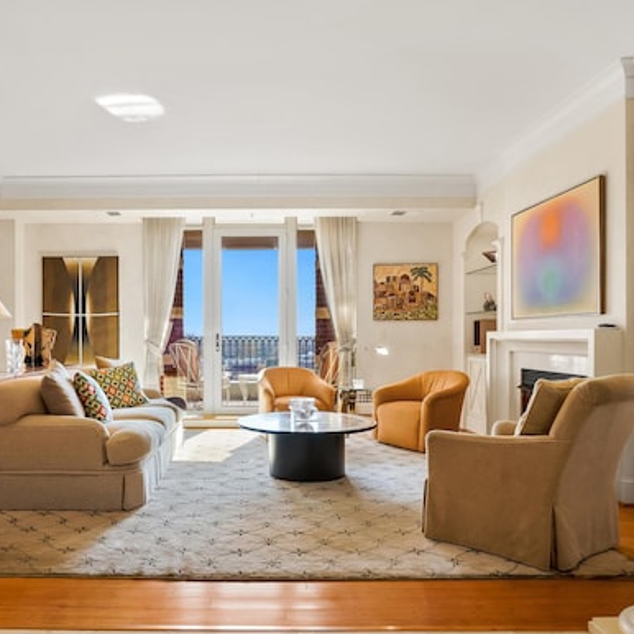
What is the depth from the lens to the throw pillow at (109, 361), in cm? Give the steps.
Edge pixels: (95, 362), (128, 362)
Real size across the view ~ 32.6 cm
Apparent size = 128 - 95 = 33 px
Focal length ~ 580 px
Depth = focal length * real size / apparent size = 580 * 32.6 / 33 = 573.0 cm
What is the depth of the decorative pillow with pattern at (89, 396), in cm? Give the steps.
Edge pixels: (82, 371), (102, 422)
Real size across the view ~ 38.9 cm
Apparent size = sqrt((102 - 82)**2 + (422 - 371)**2) = 55 px
Depth = focal length * real size / apparent size = 580 * 38.9 / 55 = 410.2 cm
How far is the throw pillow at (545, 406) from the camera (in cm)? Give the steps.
Edge pixels: (515, 434), (585, 379)
Real size across the view ~ 43.9 cm
Apparent size = sqrt((585 - 515)**2 + (434 - 379)**2) = 89 px
Depth = focal length * real size / apparent size = 580 * 43.9 / 89 = 286.1 cm
